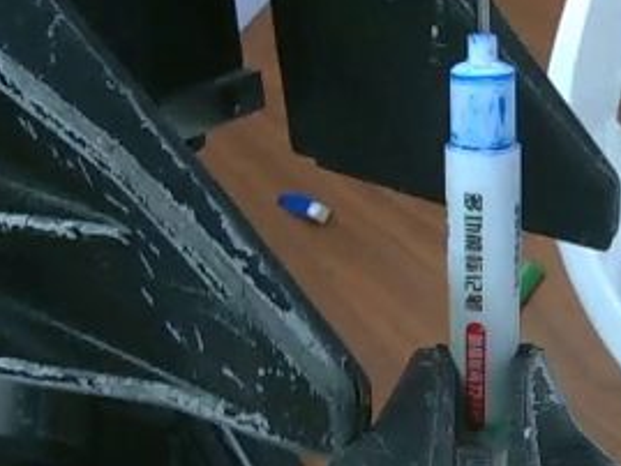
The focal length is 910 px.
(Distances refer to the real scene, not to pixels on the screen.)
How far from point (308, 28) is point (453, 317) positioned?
0.217ft

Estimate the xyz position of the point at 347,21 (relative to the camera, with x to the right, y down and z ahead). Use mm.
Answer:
(7, -37, 164)

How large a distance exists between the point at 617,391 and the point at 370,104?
0.300m

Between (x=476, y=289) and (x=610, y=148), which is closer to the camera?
(x=476, y=289)

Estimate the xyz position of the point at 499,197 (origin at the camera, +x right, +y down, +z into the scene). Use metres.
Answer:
(0.027, -0.005, 0.128)

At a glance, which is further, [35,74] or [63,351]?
[63,351]

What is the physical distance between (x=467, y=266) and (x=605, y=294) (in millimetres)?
149

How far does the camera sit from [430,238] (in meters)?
0.529

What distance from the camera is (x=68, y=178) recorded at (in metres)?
0.118

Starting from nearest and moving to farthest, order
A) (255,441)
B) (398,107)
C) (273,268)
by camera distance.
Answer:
(273,268)
(398,107)
(255,441)

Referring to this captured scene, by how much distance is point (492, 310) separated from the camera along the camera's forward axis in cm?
13.2

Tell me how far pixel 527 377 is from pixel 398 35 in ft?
0.210

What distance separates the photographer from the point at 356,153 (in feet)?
0.581

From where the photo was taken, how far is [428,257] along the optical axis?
52.4 cm

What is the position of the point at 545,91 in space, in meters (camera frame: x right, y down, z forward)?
(0.037, -0.023, 0.142)

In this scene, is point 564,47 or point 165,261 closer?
point 165,261

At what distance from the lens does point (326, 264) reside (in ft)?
1.874

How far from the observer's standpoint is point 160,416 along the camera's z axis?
55.9cm

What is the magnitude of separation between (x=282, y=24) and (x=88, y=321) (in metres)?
0.074

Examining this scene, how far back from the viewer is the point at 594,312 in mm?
266

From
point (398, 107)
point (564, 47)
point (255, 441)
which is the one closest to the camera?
point (398, 107)

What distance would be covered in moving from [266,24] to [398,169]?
56.6 cm

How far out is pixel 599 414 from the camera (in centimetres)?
41.8
